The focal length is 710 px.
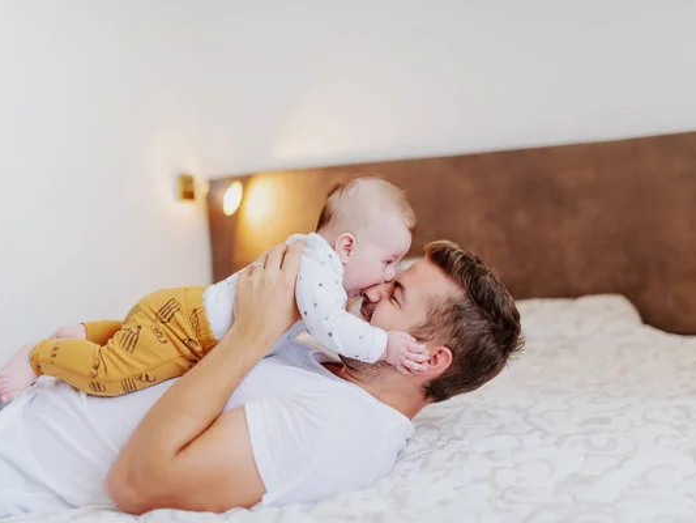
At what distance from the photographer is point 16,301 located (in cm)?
235

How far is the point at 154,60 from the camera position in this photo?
3.15 m

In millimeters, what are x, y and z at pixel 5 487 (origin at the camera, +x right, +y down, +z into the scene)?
(-586, 386, 1234)

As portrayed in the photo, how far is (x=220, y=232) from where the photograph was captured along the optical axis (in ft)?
11.4

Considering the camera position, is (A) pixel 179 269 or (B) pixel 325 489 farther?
(A) pixel 179 269

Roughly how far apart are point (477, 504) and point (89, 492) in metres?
0.66

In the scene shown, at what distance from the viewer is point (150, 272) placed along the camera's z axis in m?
3.09

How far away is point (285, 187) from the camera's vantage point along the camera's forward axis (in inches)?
131

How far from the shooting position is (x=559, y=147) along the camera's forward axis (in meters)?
2.94

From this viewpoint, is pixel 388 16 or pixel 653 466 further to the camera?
pixel 388 16

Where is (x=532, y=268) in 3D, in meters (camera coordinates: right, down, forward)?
(0.77, 0.03, 2.96)

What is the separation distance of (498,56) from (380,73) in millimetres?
533

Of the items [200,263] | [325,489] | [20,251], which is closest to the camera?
[325,489]

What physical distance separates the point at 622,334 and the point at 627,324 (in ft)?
0.18

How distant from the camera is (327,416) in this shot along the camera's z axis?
1171 mm

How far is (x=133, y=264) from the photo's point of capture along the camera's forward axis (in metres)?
2.96

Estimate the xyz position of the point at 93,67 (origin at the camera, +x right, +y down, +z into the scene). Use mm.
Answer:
(-965, -735, 2722)

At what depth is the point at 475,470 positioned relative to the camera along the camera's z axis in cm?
125

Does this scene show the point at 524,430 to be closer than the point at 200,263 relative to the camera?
Yes

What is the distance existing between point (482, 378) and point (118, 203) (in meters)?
1.95

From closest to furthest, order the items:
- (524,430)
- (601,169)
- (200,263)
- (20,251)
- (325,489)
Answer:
(325,489), (524,430), (20,251), (601,169), (200,263)

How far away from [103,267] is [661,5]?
8.10 feet

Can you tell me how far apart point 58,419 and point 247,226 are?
7.01ft
